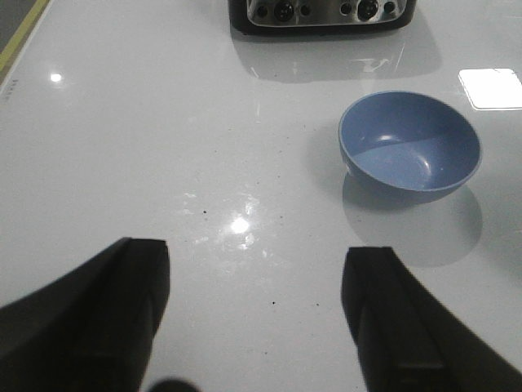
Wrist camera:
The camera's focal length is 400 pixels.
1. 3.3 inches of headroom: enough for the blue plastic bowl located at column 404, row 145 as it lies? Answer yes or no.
Yes
